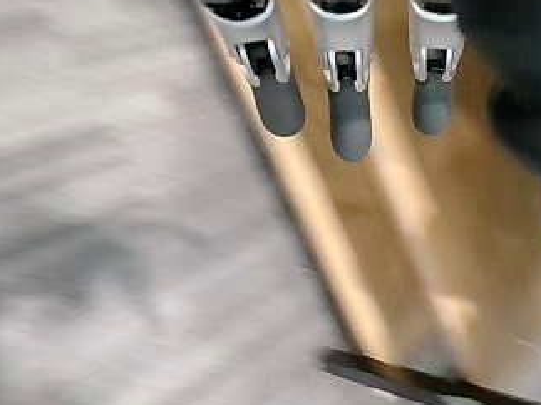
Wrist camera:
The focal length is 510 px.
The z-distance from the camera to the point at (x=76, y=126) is 0.606 m.
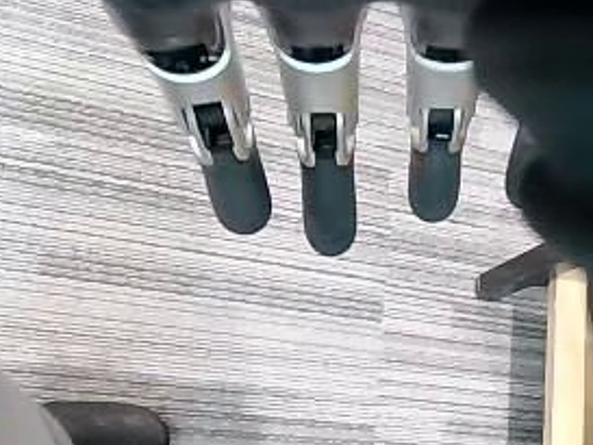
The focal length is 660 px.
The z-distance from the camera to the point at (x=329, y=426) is 0.563 m.
